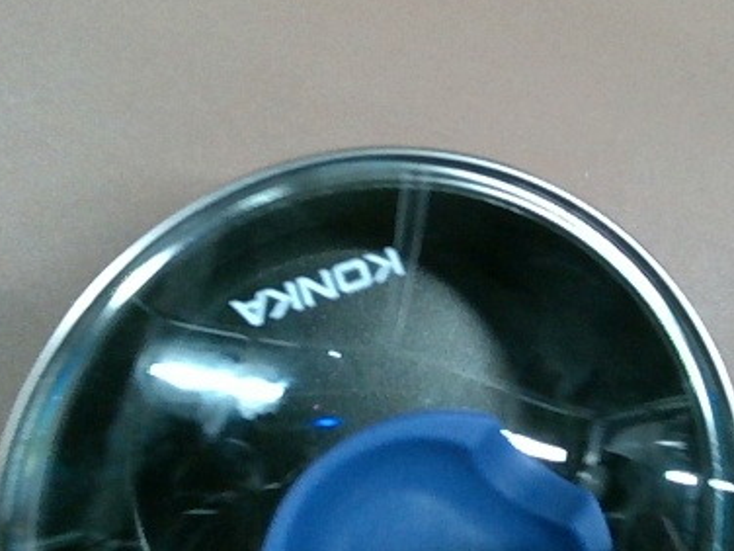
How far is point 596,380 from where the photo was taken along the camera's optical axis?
0.660 ft

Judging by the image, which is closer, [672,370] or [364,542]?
[364,542]

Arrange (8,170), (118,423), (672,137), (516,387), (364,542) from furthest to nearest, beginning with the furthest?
(672,137) > (8,170) > (516,387) > (118,423) > (364,542)

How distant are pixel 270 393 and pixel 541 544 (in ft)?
0.33

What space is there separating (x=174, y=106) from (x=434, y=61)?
0.292ft

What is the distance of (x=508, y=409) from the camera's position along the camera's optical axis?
0.697 feet

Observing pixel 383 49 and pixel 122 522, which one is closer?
pixel 122 522

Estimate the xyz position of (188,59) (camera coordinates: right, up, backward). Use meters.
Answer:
(-0.058, 0.071, -0.260)

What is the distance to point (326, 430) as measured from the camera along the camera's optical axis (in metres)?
0.21

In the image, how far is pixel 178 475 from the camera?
20.0 cm

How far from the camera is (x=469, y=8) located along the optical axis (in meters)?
0.27

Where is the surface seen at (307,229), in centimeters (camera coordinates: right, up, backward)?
(-1.4, 1.1, -18.9)

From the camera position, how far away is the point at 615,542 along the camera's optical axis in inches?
5.59

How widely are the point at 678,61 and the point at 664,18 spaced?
0.02 meters

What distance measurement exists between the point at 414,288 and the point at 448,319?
0.54 inches

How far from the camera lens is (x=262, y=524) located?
0.18 meters

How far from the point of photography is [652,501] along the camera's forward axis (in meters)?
0.19

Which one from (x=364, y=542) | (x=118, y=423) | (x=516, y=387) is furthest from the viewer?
(x=516, y=387)

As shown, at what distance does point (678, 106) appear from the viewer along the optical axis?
27.7 cm

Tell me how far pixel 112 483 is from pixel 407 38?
17.2 cm

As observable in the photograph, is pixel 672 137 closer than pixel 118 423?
No

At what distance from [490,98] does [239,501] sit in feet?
0.54

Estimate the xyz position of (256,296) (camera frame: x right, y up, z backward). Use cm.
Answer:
(-2.8, -0.5, -20.0)
